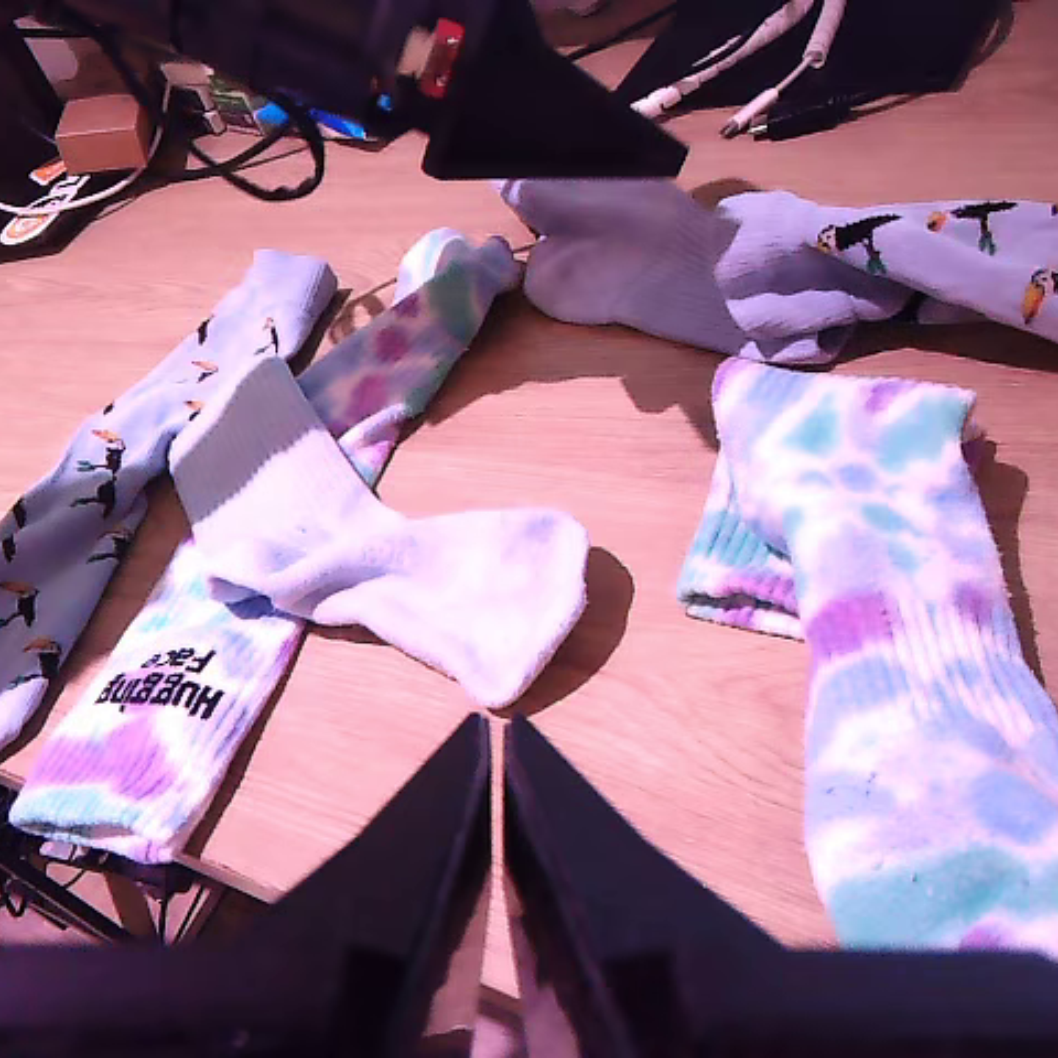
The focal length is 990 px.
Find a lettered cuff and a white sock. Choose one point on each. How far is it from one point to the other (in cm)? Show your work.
Lettered cuff: pixel (168, 706), depth ≈ 33.0 cm
White sock: pixel (380, 554), depth ≈ 32.9 cm
Difference in the image plane ≈ 8.6 cm
Depth difference = 33.0 - 32.9 = 0.1 cm
Straight-line distance = √(difference in the image plane² + depth difference²) = √(8.6² + 0.1²) = 8.6 cm
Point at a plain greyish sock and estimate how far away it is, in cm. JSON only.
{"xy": [631, 252], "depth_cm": 42.4}
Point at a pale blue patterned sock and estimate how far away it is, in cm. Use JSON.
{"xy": [71, 554], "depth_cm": 41.1}
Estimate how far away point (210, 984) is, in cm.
5.5
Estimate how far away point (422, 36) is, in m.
0.277
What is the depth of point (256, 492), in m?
0.395
